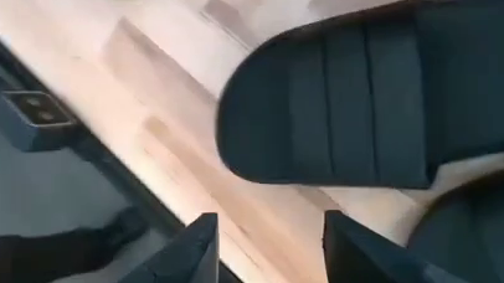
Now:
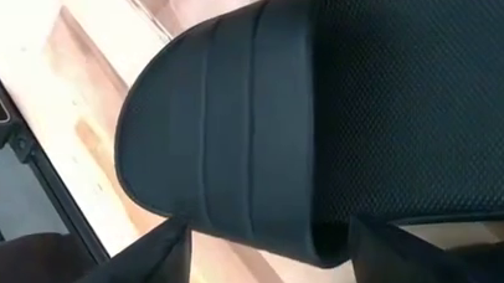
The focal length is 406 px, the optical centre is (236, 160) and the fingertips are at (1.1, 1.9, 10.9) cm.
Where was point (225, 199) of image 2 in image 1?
[351, 157]
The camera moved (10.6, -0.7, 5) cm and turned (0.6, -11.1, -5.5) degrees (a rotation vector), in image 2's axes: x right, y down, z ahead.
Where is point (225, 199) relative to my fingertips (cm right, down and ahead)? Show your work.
Same point in image 1: (351, 157)
Lens distortion: small
Without the rotation = (351, 157) rotated by (-0.6, 11.1, 5.5) degrees = (442, 177)
Disparity in x = 442 − 225 = 217 px
Pixels from centre = 442 − 236 = 206 px
Depth = (focal length × move right − pixels from centre × move ahead) ÷ disparity = (406 × 10.6 − 206 × 5) ÷ 217 = (4303.6 − 1030) ÷ 217 = 3273.6 ÷ 217 = 15.1 cm
Right of the camera = (x − centre x) × depth ÷ focal length = (225 − 236) × 15.1 ÷ 406 = -0.4 cm
Down from the camera = (y − centre y) × depth ÷ focal length = (199 − 160) × 15.1 ÷ 406 = 1.5 cm
From the fingertips = (right, down, depth) − fingertips = (-0.4, 1.5, 15.1) − (1.1, 1.9, 10.9) = (-1.5, -0.4, 4.2) cm
Would the fingertips close on that exact spot? no
